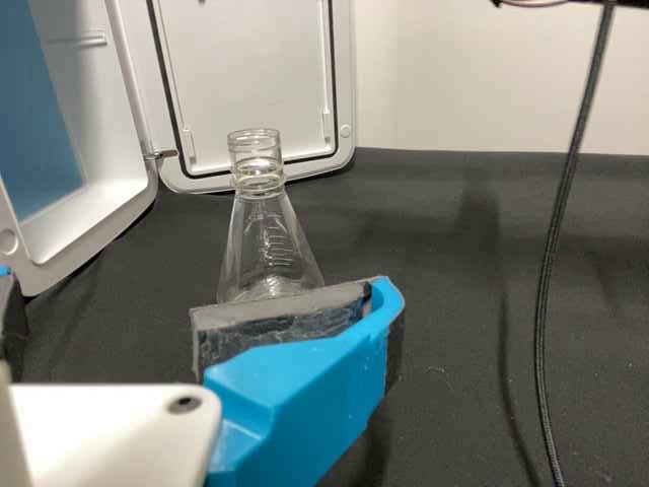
Distance of the point at (196, 137) from the lens? 55.9 cm
Give the depth of the point at (297, 20) relative to the camera. 55.5 cm
Which is the far one, the point at (292, 139) or the flask at (266, 233)? the point at (292, 139)
I need to know which of the point at (583, 358) and the point at (571, 256) is farther from the camera. the point at (571, 256)
Distance of the point at (484, 119) from the lens? 66.5 cm
If you measured straight from the point at (571, 256) to the flask at (266, 233) with a ruler, what would you get? 26.8 cm
Estimate the camera's range to the point at (620, 387). 25.9 cm
